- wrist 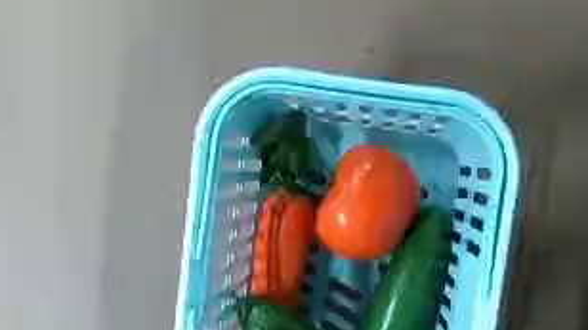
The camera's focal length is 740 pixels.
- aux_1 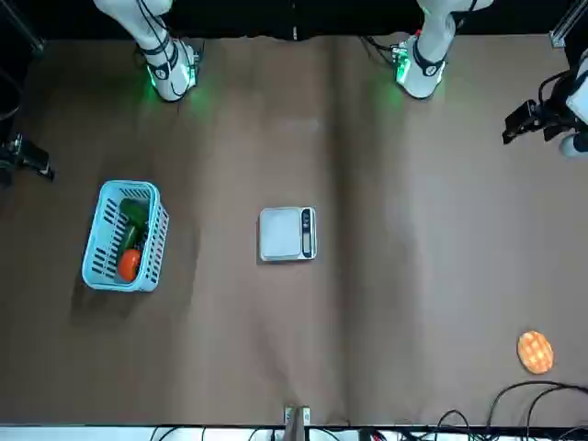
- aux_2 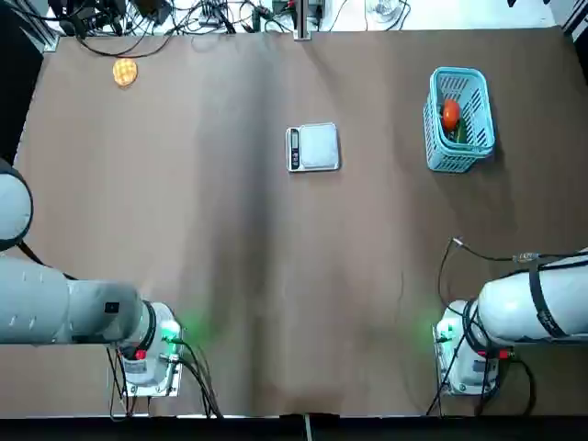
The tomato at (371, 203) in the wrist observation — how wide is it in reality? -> 0.065 m
